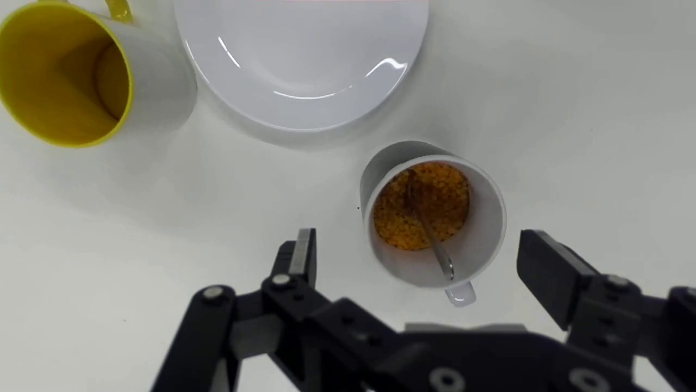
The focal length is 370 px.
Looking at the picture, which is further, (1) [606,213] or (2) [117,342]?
(2) [117,342]

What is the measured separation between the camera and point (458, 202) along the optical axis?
283 millimetres

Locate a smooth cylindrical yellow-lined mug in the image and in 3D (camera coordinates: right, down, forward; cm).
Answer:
(97, 75), at (-19.5, -9.5, 29.7)

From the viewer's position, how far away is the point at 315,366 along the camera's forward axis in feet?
0.315

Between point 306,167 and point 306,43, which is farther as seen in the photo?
point 306,167

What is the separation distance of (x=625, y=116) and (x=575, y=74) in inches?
2.23

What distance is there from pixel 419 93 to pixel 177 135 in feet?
0.679

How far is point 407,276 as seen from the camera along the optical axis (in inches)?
9.78

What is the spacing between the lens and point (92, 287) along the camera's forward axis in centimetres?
35.3

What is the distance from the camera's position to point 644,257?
13.40 inches

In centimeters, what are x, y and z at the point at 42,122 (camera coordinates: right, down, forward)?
(-18.8, -4.6, 23.4)

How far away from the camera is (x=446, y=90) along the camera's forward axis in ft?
1.005

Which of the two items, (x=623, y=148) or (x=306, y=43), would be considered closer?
(x=306, y=43)

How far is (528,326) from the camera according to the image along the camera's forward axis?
358 millimetres

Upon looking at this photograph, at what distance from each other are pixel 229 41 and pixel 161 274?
0.218 metres

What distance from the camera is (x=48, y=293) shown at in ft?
1.165

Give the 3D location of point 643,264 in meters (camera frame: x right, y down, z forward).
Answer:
(0.276, 0.064, 0.342)

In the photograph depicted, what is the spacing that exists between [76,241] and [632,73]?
0.500m
